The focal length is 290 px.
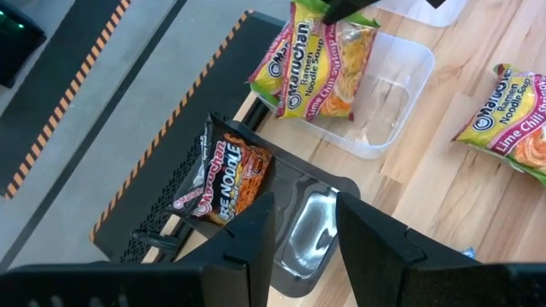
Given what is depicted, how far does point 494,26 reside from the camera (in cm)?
40.2

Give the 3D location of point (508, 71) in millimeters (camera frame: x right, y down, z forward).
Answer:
(287, -100, 345)

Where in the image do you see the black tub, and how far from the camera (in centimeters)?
(302, 237), 38.2 centimeters

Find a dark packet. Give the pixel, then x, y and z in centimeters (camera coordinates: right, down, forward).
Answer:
(223,181), at (-5.9, 3.4, 35.0)

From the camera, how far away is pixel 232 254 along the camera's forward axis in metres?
0.061

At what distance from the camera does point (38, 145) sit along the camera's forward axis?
1.707 meters

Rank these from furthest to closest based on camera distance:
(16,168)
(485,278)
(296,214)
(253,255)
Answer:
1. (16,168)
2. (296,214)
3. (253,255)
4. (485,278)

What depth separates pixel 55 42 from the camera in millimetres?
1944

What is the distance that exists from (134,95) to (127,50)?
0.334 meters

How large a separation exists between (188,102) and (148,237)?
119.5cm

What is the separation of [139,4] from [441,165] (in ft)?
6.813

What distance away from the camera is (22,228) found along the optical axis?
5.138ft

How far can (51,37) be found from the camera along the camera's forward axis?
1.974m

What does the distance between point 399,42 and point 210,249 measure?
0.463 m

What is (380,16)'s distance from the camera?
1.495 feet

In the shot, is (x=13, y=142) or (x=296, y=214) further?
(x=13, y=142)

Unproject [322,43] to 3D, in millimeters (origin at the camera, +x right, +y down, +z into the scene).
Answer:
(58, -130, 341)

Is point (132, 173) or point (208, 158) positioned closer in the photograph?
point (208, 158)

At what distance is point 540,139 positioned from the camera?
303 mm
